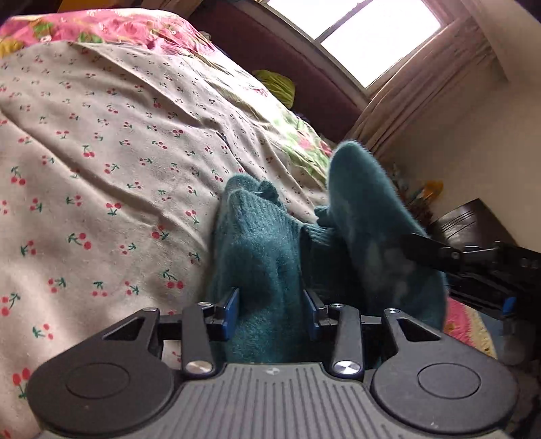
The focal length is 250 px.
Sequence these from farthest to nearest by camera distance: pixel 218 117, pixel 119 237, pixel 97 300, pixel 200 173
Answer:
pixel 218 117 > pixel 200 173 > pixel 119 237 > pixel 97 300

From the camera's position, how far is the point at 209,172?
0.274 meters

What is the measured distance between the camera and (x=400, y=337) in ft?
0.233

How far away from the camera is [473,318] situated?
722 mm

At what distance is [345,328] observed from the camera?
0.081 m

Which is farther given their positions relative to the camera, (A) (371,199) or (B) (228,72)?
(B) (228,72)

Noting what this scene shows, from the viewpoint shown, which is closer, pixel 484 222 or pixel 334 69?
pixel 484 222

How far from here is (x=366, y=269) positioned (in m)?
0.186

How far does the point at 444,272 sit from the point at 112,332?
18.3 cm

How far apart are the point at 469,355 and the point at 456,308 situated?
1.004 m

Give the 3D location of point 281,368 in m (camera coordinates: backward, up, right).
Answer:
(-0.060, -0.035, 0.003)

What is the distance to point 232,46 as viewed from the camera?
4.970 feet

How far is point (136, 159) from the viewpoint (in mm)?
211

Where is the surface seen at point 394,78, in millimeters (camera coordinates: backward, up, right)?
(-1585, 1273, 994)

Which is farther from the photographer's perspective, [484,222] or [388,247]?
[484,222]

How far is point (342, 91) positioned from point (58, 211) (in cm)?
216.6

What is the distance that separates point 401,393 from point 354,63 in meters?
2.470

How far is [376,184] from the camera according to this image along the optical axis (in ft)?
0.590

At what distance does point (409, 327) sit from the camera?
8.0 cm

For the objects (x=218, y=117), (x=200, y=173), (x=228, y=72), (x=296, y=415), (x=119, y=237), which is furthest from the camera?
(x=228, y=72)

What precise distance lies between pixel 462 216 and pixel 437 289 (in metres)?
1.637

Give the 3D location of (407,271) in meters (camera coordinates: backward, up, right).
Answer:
(-0.160, -0.026, 0.097)

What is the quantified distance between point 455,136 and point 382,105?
805mm
